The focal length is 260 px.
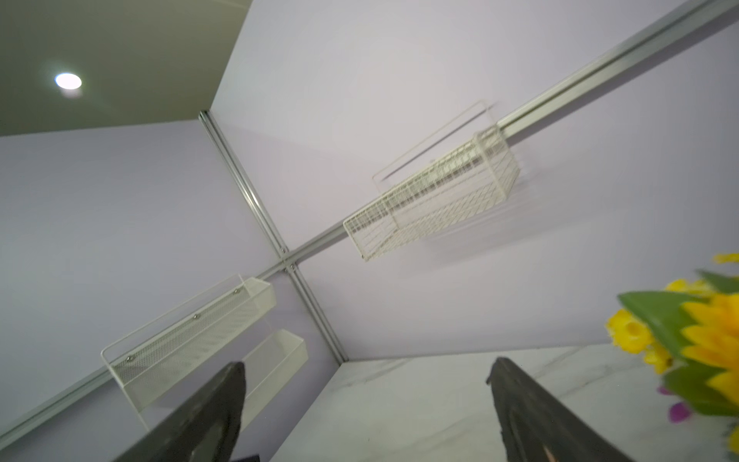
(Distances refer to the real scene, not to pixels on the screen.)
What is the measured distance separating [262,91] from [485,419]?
863 millimetres

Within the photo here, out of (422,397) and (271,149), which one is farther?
(271,149)

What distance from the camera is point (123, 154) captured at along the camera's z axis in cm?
68.8

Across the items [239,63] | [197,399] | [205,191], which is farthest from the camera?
[205,191]

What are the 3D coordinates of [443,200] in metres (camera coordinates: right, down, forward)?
(0.160, -0.050, 0.529)

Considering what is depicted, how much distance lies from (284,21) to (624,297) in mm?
746

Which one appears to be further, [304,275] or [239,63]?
[304,275]

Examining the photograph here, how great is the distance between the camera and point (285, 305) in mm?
874

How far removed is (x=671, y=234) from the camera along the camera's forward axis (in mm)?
375

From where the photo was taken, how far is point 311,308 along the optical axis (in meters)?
0.920

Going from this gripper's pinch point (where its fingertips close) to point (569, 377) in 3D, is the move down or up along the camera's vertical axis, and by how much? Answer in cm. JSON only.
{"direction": "down", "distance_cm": 18.1}

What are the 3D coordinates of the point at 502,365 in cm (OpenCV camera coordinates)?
(4.7, 4.4, 8.8)

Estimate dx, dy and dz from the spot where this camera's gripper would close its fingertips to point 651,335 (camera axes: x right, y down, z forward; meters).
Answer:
(0.166, 0.009, 0.055)

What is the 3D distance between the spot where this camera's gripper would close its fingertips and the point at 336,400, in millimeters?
752

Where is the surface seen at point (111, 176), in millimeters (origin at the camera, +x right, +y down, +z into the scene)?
(-643, -119, 655)

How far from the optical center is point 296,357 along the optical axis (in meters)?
0.709

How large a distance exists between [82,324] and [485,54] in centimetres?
91.7

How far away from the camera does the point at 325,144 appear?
0.653 m

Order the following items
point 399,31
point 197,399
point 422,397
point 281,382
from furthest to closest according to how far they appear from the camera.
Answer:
point 281,382 > point 422,397 > point 399,31 > point 197,399

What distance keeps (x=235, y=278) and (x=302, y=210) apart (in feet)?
0.909

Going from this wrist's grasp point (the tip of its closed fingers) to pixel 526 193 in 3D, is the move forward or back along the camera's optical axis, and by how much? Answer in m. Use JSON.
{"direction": "forward", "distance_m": 0.371}

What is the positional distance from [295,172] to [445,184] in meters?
0.435

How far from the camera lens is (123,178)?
671 millimetres

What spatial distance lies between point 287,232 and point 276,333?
0.294 m

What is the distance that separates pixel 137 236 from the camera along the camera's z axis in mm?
653

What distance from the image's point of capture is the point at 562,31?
14.30 inches

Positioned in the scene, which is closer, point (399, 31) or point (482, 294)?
point (399, 31)
